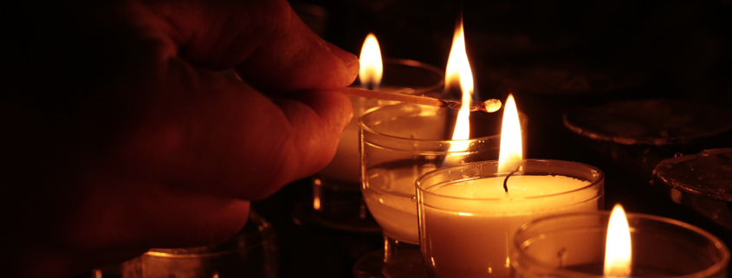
the glass rim at (513,198) depth from viewpoint = 0.247 meters
the glass rim at (513,198) major axis length = 0.047 meters
